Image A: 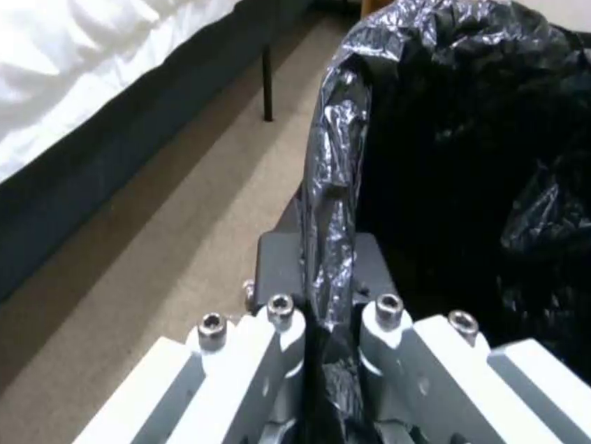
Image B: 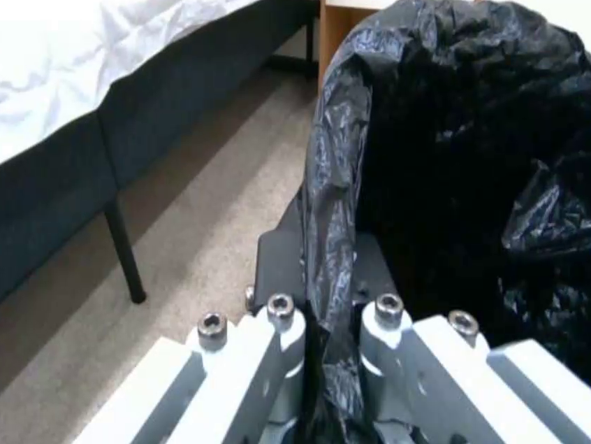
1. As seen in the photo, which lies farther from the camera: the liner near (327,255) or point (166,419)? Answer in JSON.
{"estimate": "liner near (327,255)"}
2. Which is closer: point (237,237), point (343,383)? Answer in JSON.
{"estimate": "point (343,383)"}
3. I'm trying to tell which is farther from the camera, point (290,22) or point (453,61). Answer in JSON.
{"estimate": "point (290,22)"}
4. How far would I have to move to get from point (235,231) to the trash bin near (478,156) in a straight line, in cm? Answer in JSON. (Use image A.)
{"estimate_cm": 59.5}
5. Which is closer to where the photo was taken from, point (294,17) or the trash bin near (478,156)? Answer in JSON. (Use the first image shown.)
{"estimate": "trash bin near (478,156)"}
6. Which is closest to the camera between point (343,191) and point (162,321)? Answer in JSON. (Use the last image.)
{"estimate": "point (343,191)"}
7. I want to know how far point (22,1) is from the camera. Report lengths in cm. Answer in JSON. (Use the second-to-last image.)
{"estimate_cm": 28.3}
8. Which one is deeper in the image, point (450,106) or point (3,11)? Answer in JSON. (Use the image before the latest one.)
{"estimate": "point (3,11)"}
